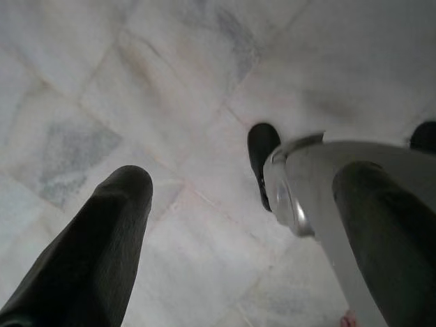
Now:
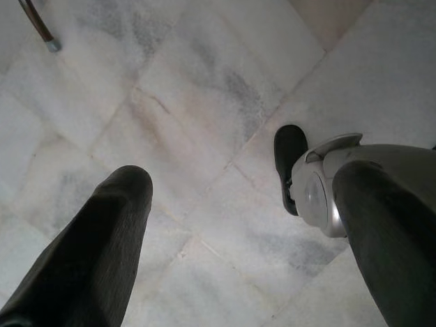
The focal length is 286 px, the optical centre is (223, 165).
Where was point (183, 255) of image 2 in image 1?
[175, 206]
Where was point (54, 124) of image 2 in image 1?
[39, 71]
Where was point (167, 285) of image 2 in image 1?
[160, 239]
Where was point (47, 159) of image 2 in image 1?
[32, 109]
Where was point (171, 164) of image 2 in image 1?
[162, 109]
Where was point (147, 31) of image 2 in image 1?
out of view
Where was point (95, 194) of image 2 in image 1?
on the gripper
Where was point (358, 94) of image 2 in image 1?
[353, 29]
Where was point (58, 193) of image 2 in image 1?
[45, 145]
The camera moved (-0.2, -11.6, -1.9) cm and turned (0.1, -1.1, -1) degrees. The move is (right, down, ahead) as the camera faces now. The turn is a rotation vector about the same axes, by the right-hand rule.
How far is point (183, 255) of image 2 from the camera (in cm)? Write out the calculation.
Same point in image 1: (175, 206)
Lens distortion: small
Corrected for the turn = (175, 206) rotated by (-0.1, 1.1, 1) degrees = (180, 206)
Parallax in y = 206 - 255 = -49 px
Pixels from centre = 206 - 165 = 41 px
Depth = (focal length * move down - pixels from centre * move ahead) / parallax = (286 * (-11.6) - 41 * (-1.9)) / (-49) = (-3317.6 - (-77.9)) / (-49) = -3239.7 / (-49) = 66.1 cm
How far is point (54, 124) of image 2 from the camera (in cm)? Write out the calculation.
Same point in image 1: (39, 71)
Lens distortion: small
Corrected for the turn = (39, 71) rotated by (-0.1, 1.1, 1) degrees = (48, 70)
Parallax in y = 70 - 124 = -54 px
Pixels from centre = 70 - 165 = -95 px
Depth = (focal length * move down - pixels from centre * move ahead) / parallax = (286 * (-11.6) - (-95) * (-1.9)) / (-54) = (-3317.6 - 180.5) / (-54) = -3498.1 / (-54) = 64.8 cm
